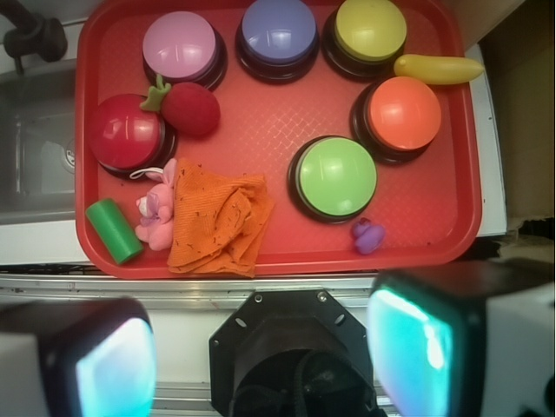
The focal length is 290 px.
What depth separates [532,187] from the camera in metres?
0.300

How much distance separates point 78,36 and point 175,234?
0.254 metres

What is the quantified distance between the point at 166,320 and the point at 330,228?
0.623 ft

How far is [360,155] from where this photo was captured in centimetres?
26.4

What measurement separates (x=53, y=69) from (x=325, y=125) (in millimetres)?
303

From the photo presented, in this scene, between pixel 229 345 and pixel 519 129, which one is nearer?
pixel 229 345

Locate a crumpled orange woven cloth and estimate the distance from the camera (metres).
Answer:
(217, 217), 0.256 metres

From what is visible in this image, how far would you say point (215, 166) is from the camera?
0.952 ft

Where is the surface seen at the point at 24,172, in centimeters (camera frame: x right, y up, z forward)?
(-25.7, 4.3, 28.9)

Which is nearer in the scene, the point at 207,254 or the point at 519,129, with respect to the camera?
the point at 207,254

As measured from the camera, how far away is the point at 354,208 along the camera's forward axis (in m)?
0.265

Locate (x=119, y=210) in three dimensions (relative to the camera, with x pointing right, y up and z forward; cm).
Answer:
(-14.1, 0.2, 27.5)

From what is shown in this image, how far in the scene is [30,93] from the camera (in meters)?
0.293

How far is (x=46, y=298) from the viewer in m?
0.279

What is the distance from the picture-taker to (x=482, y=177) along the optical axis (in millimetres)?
320

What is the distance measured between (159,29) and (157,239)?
0.199 m

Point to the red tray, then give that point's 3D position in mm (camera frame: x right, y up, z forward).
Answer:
(278,122), at (15, 94, 295)

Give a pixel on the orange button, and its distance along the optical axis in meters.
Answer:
(404,113), 0.270 meters

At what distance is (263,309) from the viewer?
265 mm
